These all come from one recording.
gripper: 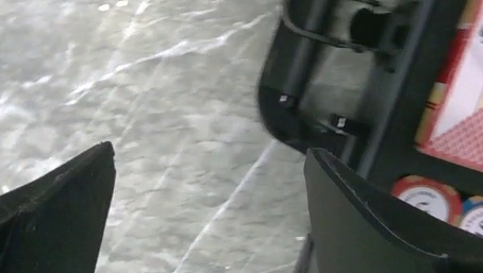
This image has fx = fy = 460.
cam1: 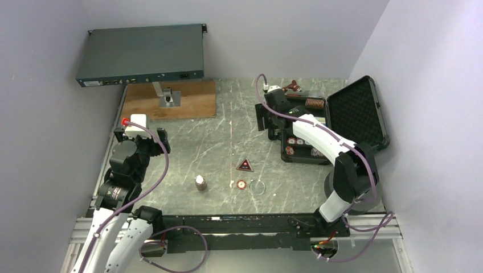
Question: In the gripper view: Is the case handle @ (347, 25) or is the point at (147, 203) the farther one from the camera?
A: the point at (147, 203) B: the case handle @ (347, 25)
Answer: A

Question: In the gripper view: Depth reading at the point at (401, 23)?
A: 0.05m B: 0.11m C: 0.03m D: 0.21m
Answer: D

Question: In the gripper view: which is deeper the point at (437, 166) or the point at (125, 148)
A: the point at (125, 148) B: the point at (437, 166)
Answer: A

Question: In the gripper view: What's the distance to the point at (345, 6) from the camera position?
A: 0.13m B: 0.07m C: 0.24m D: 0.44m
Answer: C

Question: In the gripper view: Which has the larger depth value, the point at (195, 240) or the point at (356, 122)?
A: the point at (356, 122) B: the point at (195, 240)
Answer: B

